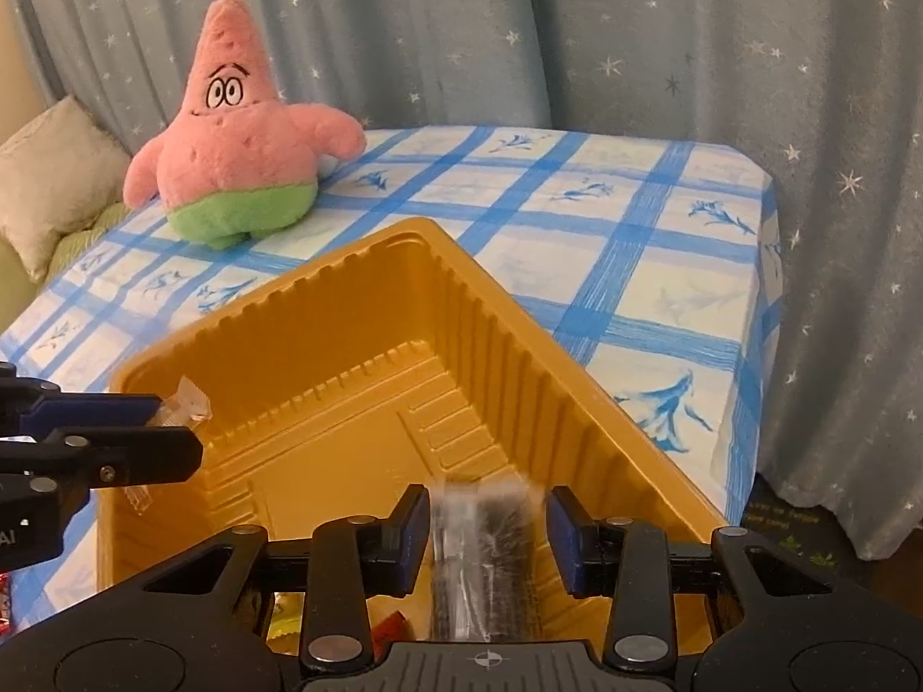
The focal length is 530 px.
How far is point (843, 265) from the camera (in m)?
0.567
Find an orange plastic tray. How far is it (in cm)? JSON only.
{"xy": [509, 344], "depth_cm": 21.8}
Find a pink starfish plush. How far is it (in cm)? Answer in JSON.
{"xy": [237, 133], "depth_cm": 38.5}
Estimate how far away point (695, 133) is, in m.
0.521
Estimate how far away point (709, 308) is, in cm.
30.2
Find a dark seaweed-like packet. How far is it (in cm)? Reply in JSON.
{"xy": [485, 553], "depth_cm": 19.2}
